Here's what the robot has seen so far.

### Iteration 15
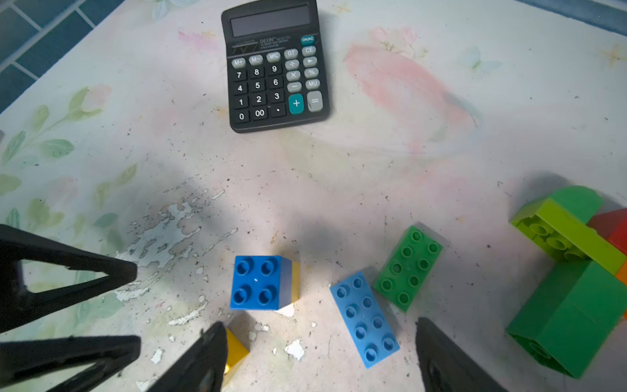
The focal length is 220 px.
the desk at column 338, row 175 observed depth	252 mm.
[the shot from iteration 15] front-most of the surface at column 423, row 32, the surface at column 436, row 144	The surface at column 436, row 144.

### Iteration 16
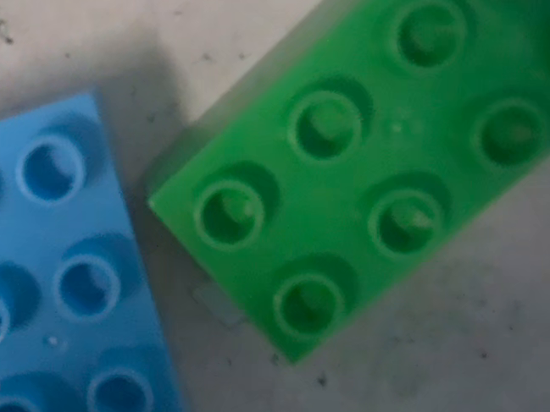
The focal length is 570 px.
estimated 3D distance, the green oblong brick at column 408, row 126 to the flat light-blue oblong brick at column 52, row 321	56 mm.
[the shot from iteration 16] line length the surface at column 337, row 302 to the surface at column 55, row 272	39 mm.
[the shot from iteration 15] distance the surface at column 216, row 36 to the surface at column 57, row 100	245 mm.
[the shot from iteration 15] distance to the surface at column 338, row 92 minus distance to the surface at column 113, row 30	-84 mm.
